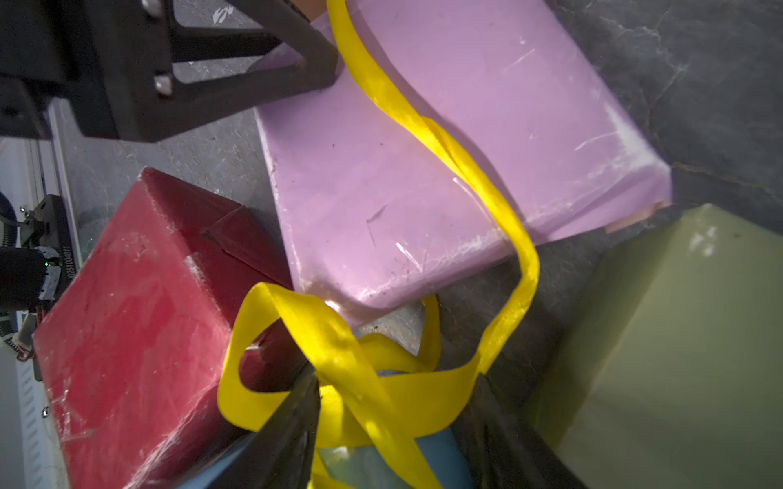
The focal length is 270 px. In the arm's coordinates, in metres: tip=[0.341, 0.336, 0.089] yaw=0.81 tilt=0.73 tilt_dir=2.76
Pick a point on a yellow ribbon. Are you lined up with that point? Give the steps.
Yellow ribbon: at (381, 411)
Spot straight below the gripper: (395, 393)
Gap right in the picture ≈ -0.001 m
Gap up in the picture ≈ -0.003 m
Picture right, in the arm's axes = (cos(yaw), sin(yaw)) = (cos(0.81), sin(0.81)) = (0.689, 0.724)
Picture up, in the arm's axes = (-sin(yaw), cos(yaw)) = (-0.724, 0.689)
Move = gap right × picture right + gap up × picture up = -0.001 × (0.689, 0.724) + (-0.003) × (-0.724, 0.689) = (0.001, -0.003) m
New position = tip + move = (0.341, 0.336) + (0.001, -0.003) = (0.342, 0.333) m
Distance to move = √(0.001² + (-0.003)²) = 0.003 m
Lined up (within 0.02 m)? 0.003 < 0.02, so yes
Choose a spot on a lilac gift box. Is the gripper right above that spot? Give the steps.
Lilac gift box: at (390, 230)
Spot straight below the gripper: (395, 393)
Gap right in the picture ≈ -0.001 m
Gap up in the picture ≈ 0.053 m
Picture right, in the arm's axes = (cos(yaw), sin(yaw)) = (cos(0.81), sin(0.81)) = (0.689, 0.724)
Picture up, in the arm's axes = (-sin(yaw), cos(yaw)) = (-0.724, 0.689)
Move = gap right × picture right + gap up × picture up = -0.001 × (0.689, 0.724) + 0.053 × (-0.724, 0.689) = (-0.039, 0.036) m
New position = tip + move = (0.341, 0.336) + (-0.039, 0.036) = (0.302, 0.372) m
Distance to move = √((-0.039)² + 0.036²) = 0.053 m
Lined up (within 0.02 m)? 0.053 ≥ 0.02, so no
